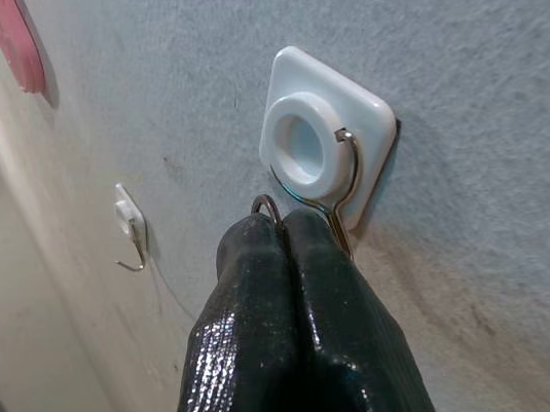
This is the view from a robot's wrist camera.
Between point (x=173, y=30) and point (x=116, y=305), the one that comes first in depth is point (x=173, y=30).
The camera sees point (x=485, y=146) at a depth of 8.1 cm.
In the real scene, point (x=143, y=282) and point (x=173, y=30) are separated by 24.5 cm, point to point.
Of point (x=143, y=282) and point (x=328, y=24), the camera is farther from point (x=143, y=282).
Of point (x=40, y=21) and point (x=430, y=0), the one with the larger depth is point (x=40, y=21).
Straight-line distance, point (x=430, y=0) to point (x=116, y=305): 52.2 cm.
